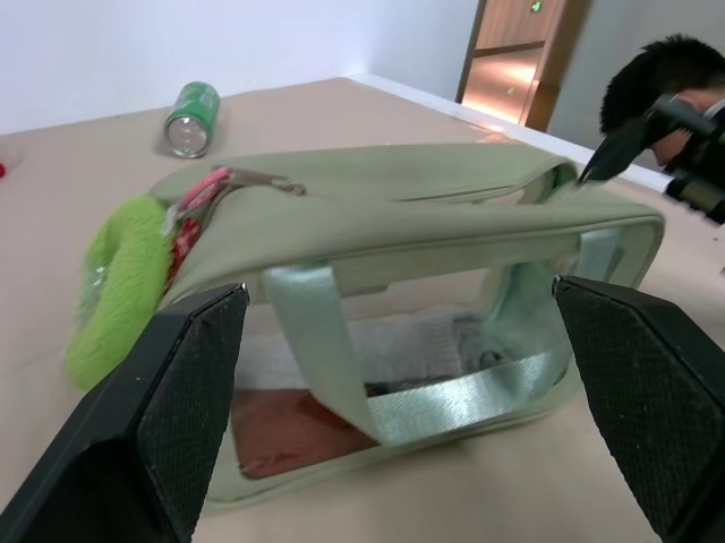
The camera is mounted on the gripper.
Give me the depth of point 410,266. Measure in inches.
~6.7 in.
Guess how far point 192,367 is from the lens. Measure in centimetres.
~7.1 cm.
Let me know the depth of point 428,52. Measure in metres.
~1.047 m.
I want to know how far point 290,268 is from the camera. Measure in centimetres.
~14.7 cm.
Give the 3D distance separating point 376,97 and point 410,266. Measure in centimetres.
~69.8 cm.
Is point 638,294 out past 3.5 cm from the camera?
Yep.
